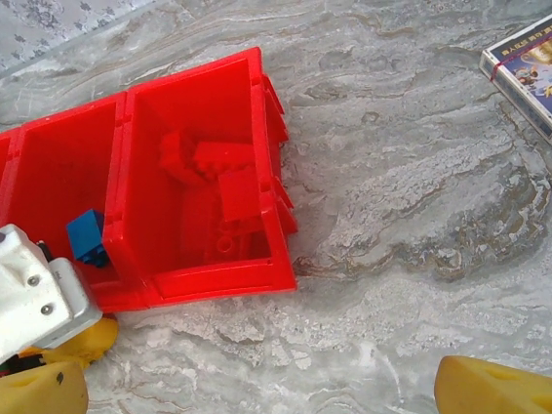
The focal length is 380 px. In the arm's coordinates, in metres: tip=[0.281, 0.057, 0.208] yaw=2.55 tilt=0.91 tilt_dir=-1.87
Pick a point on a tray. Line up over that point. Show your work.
Tray: at (197, 277)
Going straight down, the gripper lands at: (358, 390)
Gap right in the picture ≈ -0.099 m
Gap up in the picture ≈ 0.077 m
Picture right, in the arm's axes = (cos(yaw), sin(yaw)) = (cos(2.55), sin(2.55)) = (-0.830, 0.558)
Picture up, in the arm's axes = (-sin(yaw), cos(yaw)) = (-0.558, -0.830)
Move = gap right × picture right + gap up × picture up = -0.099 × (-0.830, 0.558) + 0.077 × (-0.558, -0.830) = (0.039, -0.119) m
Goal = tip + move = (0.281, 0.057) + (0.039, -0.119) = (0.320, -0.062) m
Distance to move = √(0.039² + (-0.119)²) = 0.125 m
Lined up before the move (within 0.02 m)? 0.125 ≥ 0.02, so no
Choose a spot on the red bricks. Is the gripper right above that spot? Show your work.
Red bricks: at (221, 185)
Going straight down, the gripper lands at: (358, 390)
Gap right in the picture ≈ -0.073 m
Gap up in the picture ≈ 0.140 m
Picture right, in the arm's axes = (cos(yaw), sin(yaw)) = (cos(2.55), sin(2.55)) = (-0.830, 0.558)
Picture up, in the arm's axes = (-sin(yaw), cos(yaw)) = (-0.558, -0.830)
Move = gap right × picture right + gap up × picture up = -0.073 × (-0.830, 0.558) + 0.140 × (-0.558, -0.830) = (-0.018, -0.157) m
Goal = tip + move = (0.281, 0.057) + (-0.018, -0.157) = (0.263, -0.100) m
Distance to move = √((-0.018)² + (-0.157)²) = 0.158 m
Lined up (within 0.02 m)? 0.158 ≥ 0.02, so no
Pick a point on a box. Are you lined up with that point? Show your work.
Box: at (529, 62)
Going straight down, the gripper lands at: (358, 390)
Gap right in the picture ≈ 0.152 m
Gap up in the picture ≈ 0.217 m
Picture right, in the arm's axes = (cos(yaw), sin(yaw)) = (cos(2.55), sin(2.55)) = (-0.830, 0.558)
Picture up, in the arm's axes = (-sin(yaw), cos(yaw)) = (-0.558, -0.830)
Move = gap right × picture right + gap up × picture up = 0.152 × (-0.830, 0.558) + 0.217 × (-0.558, -0.830) = (-0.247, -0.095) m
Goal = tip + move = (0.281, 0.057) + (-0.247, -0.095) = (0.034, -0.038) m
Distance to move = √((-0.247)² + (-0.095)²) = 0.265 m
Lined up (within 0.02 m)? 0.265 ≥ 0.02, so no
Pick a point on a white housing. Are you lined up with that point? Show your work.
White housing: at (12, 302)
Going straight down, the gripper lands at: (358, 390)
Gap right in the picture ≈ -0.171 m
Gap up in the picture ≈ 0.048 m
Picture right, in the arm's axes = (cos(yaw), sin(yaw)) = (cos(2.55), sin(2.55)) = (-0.830, 0.558)
Picture up, in the arm's axes = (-sin(yaw), cos(yaw)) = (-0.558, -0.830)
Move = gap right × picture right + gap up × picture up = -0.171 × (-0.830, 0.558) + 0.048 × (-0.558, -0.830) = (0.115, -0.135) m
Goal = tip + move = (0.281, 0.057) + (0.115, -0.135) = (0.396, -0.078) m
Distance to move = √(0.115² + (-0.135)²) = 0.177 m
Lined up (within 0.02 m)? 0.177 ≥ 0.02, so no
